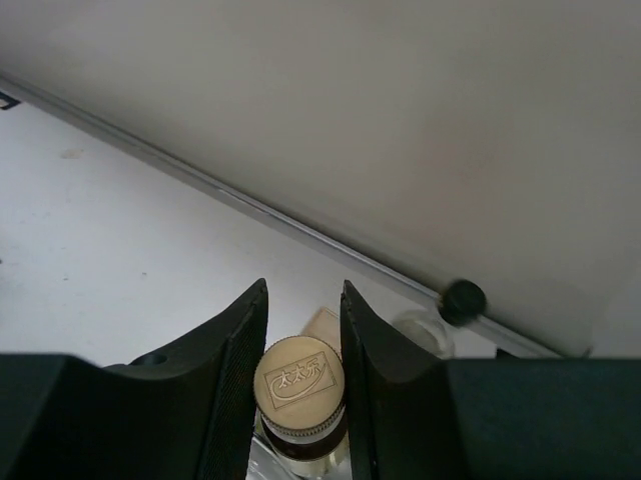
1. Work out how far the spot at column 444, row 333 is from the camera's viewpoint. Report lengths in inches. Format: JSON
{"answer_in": 12.1}
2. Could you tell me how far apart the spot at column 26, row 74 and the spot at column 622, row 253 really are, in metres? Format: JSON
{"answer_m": 0.969}
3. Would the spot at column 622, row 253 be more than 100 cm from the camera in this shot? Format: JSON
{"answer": false}
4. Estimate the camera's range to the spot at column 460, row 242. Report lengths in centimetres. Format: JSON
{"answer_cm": 54.8}
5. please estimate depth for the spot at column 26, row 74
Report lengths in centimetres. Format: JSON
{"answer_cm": 69.5}
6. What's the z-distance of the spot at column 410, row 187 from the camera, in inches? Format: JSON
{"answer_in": 20.5}
